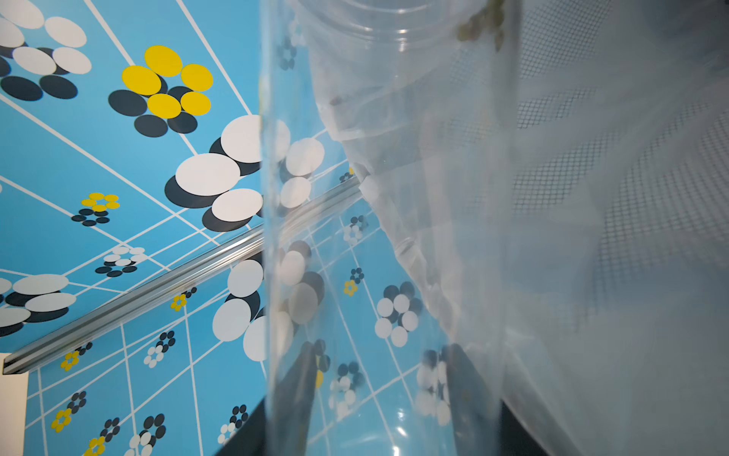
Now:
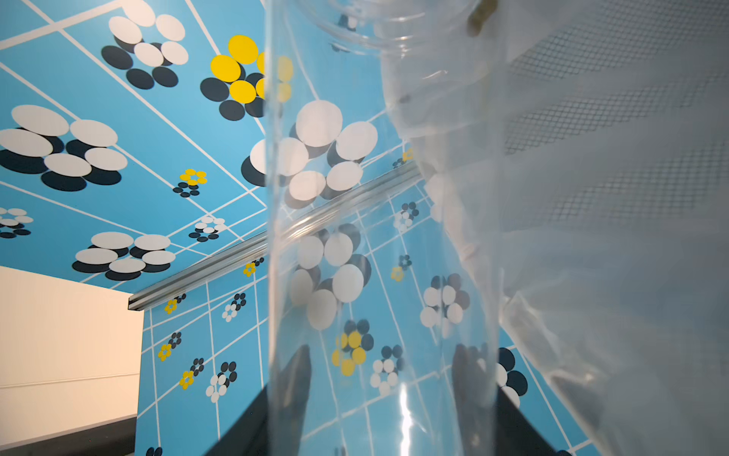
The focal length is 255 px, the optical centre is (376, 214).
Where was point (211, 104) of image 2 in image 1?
[123, 119]
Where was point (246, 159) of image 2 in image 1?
[171, 178]
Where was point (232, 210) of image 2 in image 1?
[154, 236]
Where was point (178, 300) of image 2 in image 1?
[80, 351]
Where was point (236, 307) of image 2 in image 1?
[162, 348]
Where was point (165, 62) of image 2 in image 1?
[59, 70]
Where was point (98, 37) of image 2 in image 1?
out of view
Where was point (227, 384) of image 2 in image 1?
[152, 443]
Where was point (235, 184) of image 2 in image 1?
[158, 207]
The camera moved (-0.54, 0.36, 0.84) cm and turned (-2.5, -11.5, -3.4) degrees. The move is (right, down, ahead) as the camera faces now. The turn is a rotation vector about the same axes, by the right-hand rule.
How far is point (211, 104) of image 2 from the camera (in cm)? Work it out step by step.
Same point in image 1: (123, 119)
Lens distortion: small
Corrected for the turn = (123, 119) rotated by (2.5, 11.5, 3.4) degrees = (211, 110)
Shift in y = 110 − 104 = 6 px, too small to triangulate
Estimated depth ≈ 37.0 cm
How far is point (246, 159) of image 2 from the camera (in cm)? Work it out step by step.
Same point in image 1: (171, 178)
Lens distortion: small
Corrected for the turn = (171, 178) rotated by (2.5, 11.5, 3.4) degrees = (246, 162)
Shift in y = 162 − 159 = 3 px, too small to triangulate
Estimated depth ≈ 46.2 cm
